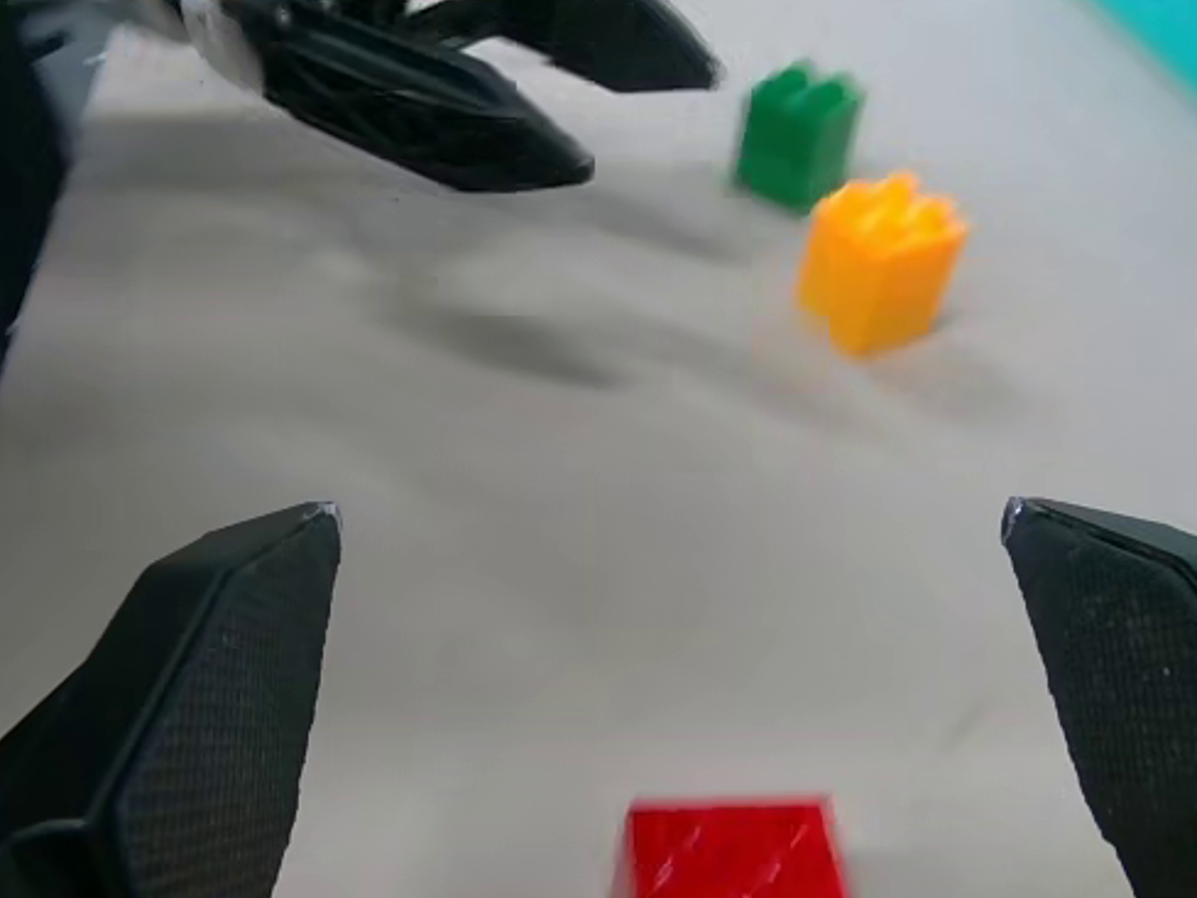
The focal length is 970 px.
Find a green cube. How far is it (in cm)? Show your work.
Pixel: (799, 128)
Opposite edges: (782, 204), (812, 72)
Apparent size = √((812 - 782)² + (204 - 72)²) = 135 px
Real size ≈ 4.2 cm
Distance = focal length × real size / apparent size = 970 × 4.2 / 135 = 30.2 cm
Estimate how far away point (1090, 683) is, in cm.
8.6
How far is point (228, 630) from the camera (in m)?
0.07
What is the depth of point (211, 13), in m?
0.21
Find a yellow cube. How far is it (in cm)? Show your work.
Pixel: (884, 243)
Opposite edges: (843, 348), (909, 174)
Apparent size = √((909 - 843)² + (348 - 174)²) = 186 px
Real size ≈ 5.2 cm
Distance = focal length × real size / apparent size = 970 × 5.2 / 186 = 27.1 cm
